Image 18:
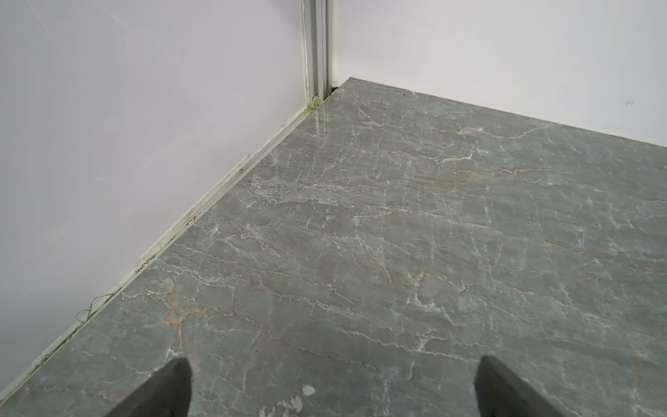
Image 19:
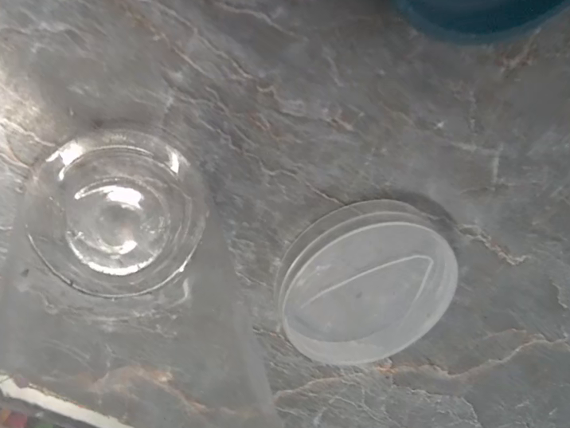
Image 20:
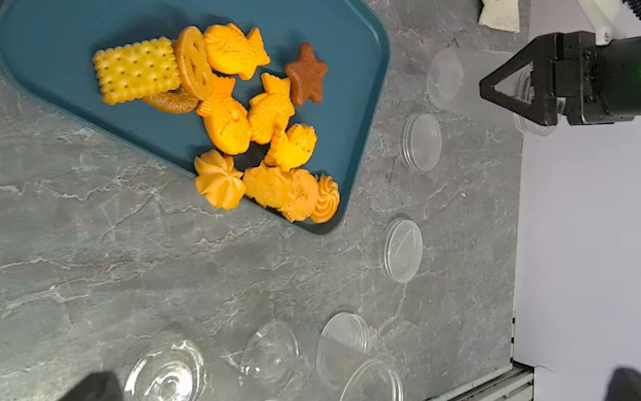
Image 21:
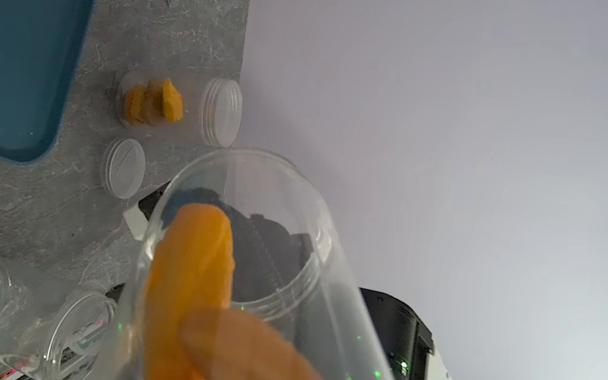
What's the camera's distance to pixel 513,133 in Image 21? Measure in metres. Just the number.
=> 0.719
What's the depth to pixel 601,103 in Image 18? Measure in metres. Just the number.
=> 0.358
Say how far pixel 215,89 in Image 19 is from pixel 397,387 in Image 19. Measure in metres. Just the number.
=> 0.162
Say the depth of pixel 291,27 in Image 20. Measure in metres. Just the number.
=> 0.411
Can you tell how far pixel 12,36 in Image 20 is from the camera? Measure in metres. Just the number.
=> 0.276
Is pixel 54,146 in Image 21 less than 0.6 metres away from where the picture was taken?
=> Yes
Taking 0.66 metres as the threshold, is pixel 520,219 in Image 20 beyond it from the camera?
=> Yes
